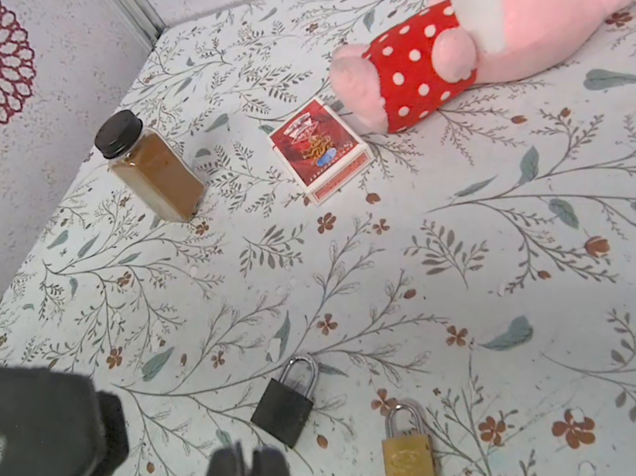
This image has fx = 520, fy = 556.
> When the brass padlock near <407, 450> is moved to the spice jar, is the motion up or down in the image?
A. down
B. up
B
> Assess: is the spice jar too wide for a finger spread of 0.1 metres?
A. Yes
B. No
B
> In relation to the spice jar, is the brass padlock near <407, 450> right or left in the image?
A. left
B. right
B
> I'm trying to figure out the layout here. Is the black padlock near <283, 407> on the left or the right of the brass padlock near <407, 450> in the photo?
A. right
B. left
B
